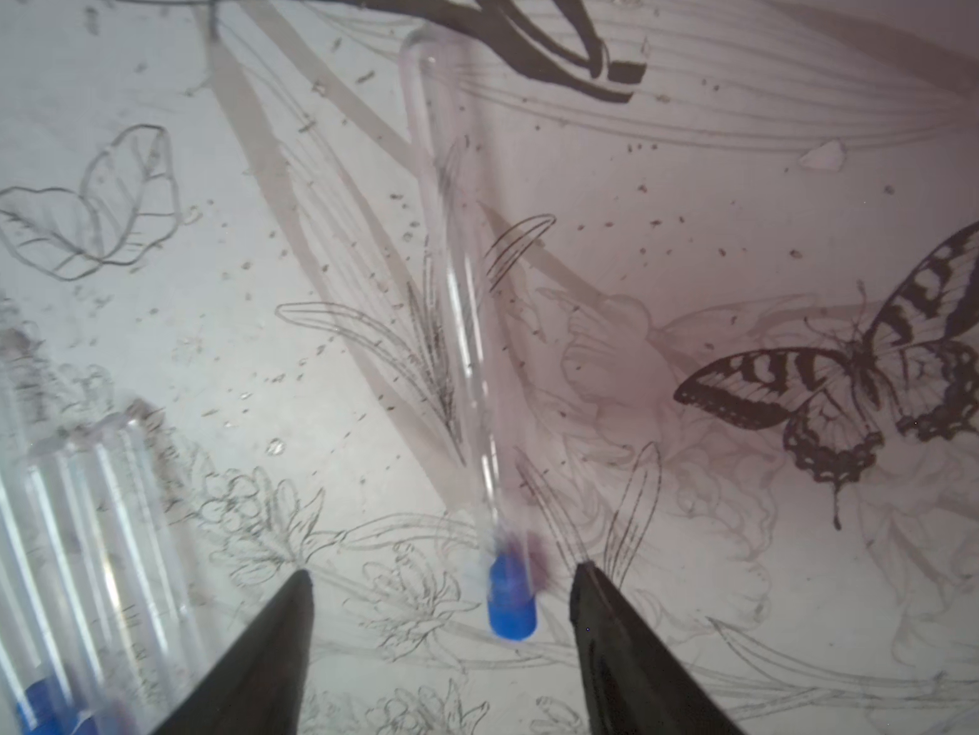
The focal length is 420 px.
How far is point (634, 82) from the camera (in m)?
0.108
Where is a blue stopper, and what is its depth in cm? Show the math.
Location: (512, 601)
Edge pixels: (502, 553), (517, 640)
Apparent size = √((517 - 502)² + (640 - 553)²) = 88 px
Real size ≈ 2.9 cm
Depth = focal length × real size / apparent size = 420 × 2.9 / 88 = 13.8 cm
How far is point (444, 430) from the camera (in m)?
0.133
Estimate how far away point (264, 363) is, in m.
0.133
